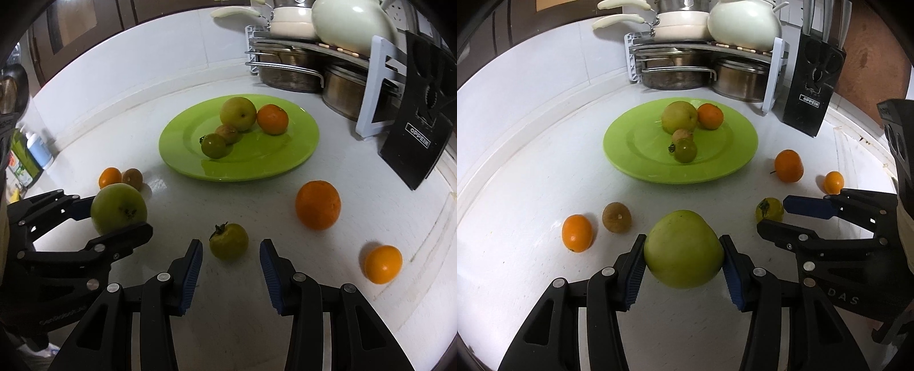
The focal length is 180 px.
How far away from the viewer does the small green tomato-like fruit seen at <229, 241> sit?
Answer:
0.120 m.
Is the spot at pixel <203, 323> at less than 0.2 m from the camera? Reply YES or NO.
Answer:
YES.
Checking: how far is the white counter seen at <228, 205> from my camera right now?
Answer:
0.167 m.
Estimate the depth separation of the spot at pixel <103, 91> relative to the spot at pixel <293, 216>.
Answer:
0.193 m.
